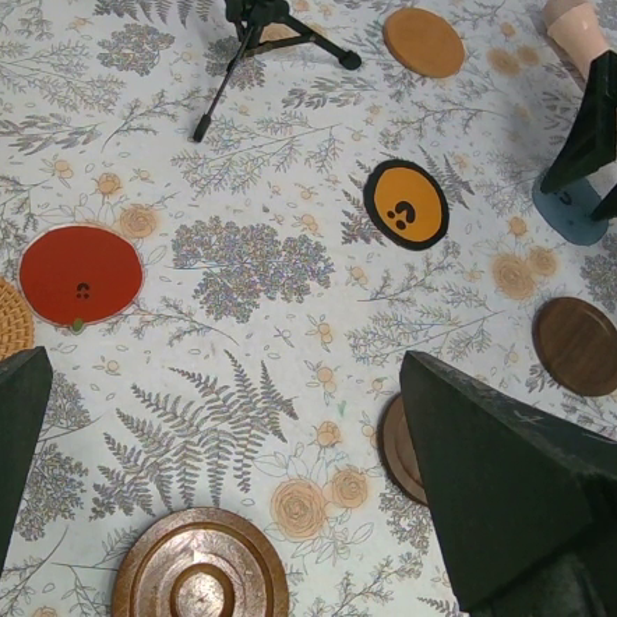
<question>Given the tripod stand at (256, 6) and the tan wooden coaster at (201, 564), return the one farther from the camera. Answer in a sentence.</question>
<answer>Of the pair the tripod stand at (256, 6) and the tan wooden coaster at (201, 564), the one farther out is the tripod stand.</answer>
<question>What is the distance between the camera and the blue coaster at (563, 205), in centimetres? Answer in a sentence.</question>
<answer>Seen from the camera, the blue coaster at (563, 205) lies at a depth of 58.3 cm.</answer>
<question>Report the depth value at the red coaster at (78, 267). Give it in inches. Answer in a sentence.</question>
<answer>The red coaster at (78, 267) sits 17.1 in from the camera.</answer>
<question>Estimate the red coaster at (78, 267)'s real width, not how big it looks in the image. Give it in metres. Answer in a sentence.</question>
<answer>In reality, the red coaster at (78, 267) is 0.085 m wide.</answer>
